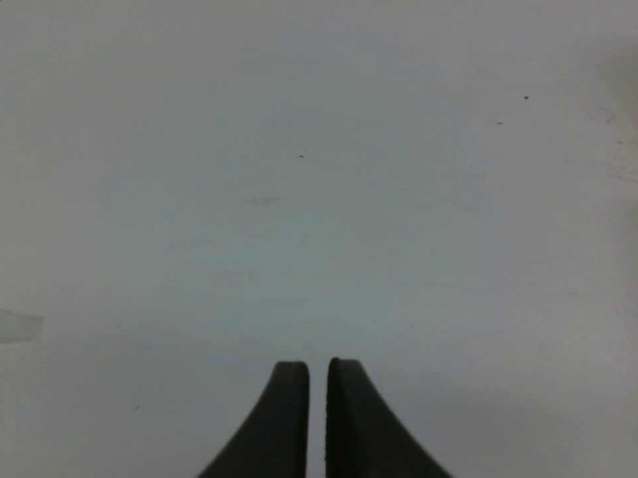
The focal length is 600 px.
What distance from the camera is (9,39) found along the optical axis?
435mm

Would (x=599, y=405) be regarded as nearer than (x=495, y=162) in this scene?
Yes

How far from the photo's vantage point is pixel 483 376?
10.24 inches

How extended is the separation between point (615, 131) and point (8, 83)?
41.0 centimetres

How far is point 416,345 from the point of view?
0.880ft

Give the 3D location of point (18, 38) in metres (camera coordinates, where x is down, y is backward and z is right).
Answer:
(-0.147, -0.436, -0.221)

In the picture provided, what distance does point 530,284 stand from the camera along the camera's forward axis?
1.001ft

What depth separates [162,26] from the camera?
473 millimetres

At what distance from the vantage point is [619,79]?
0.48 metres

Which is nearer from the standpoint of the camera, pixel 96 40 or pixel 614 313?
pixel 614 313

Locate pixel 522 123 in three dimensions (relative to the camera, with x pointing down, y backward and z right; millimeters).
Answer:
(-79, -420, 139)

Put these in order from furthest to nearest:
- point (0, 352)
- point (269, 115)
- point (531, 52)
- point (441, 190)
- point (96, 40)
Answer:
point (531, 52) → point (96, 40) → point (269, 115) → point (441, 190) → point (0, 352)

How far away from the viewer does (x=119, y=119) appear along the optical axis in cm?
37.4

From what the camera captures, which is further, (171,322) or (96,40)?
(96,40)

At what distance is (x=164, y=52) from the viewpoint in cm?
44.4

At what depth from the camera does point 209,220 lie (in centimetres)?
31.4

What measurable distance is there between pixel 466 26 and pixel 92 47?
1.017 feet

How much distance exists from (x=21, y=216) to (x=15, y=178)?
0.109ft

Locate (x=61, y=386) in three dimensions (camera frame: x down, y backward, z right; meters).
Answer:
(0.059, -0.234, -0.102)

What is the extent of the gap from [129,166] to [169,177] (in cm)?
2.5

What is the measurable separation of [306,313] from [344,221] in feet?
0.23

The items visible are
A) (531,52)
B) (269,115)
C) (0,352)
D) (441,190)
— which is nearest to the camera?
(0,352)

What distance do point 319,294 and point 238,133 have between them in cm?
14.0
